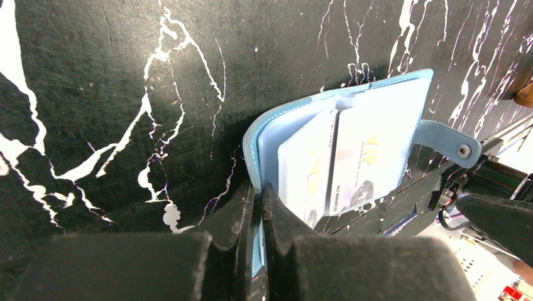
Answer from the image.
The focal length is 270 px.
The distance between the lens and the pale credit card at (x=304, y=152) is six inches.
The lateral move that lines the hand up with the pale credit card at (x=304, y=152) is one inch to the right.
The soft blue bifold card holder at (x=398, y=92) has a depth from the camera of seven inches.
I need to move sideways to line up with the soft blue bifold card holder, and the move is four inches to the right.
